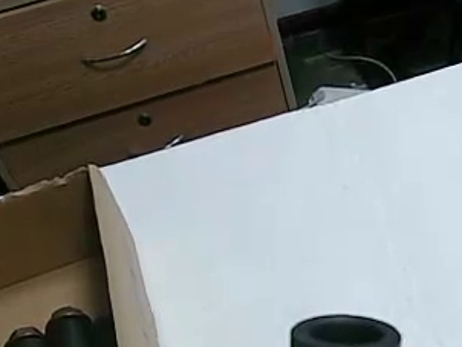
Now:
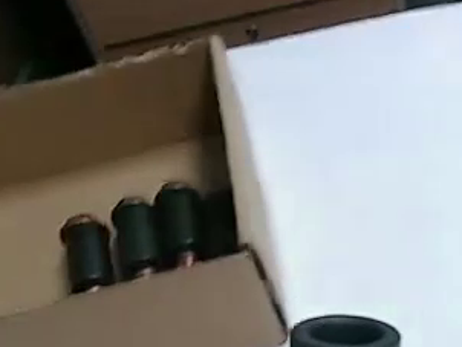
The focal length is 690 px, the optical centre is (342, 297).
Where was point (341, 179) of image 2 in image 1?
[225, 287]
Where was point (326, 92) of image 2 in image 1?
[206, 202]
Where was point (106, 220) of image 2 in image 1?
out of view
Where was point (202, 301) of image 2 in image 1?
out of view
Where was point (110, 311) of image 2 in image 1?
out of view
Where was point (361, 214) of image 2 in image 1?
[245, 320]
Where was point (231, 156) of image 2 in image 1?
[111, 290]
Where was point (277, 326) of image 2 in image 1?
out of view
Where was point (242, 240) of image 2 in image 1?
out of view
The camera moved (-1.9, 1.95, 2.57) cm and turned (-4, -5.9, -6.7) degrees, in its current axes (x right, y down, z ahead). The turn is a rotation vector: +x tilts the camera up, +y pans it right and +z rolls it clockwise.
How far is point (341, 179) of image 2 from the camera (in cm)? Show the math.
In image 1: (225, 287)
Lens distortion: small
Without the rotation = (225, 287) rotated by (4, 5.9, 6.7) degrees = (301, 230)
Shift in y = 230 − 179 = 51 px
Pixels from centre = 230 − 297 = -67 px
Depth = (focal length × move down − pixels from centre × move ahead) ÷ shift = (690 × 1.95 − (-67) × 2.57) ÷ 51 = (1345.5 − (-172.19)) ÷ 51 = 1517.69 ÷ 51 = 29.8 cm
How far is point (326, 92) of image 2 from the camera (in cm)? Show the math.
In image 1: (206, 202)
Lens distortion: small
Without the rotation = (206, 202) rotated by (4, 5.9, 6.7) degrees = (292, 143)
Shift in y = 143 − 92 = 51 px
Pixels from centre = 143 − 297 = -154 px
Depth = (focal length × move down − pixels from centre × move ahead) ÷ shift = (690 × 1.95 − (-154) × 2.57) ÷ 51 = (1345.5 − (-395.78)) ÷ 51 = 1741.28 ÷ 51 = 34.1 cm
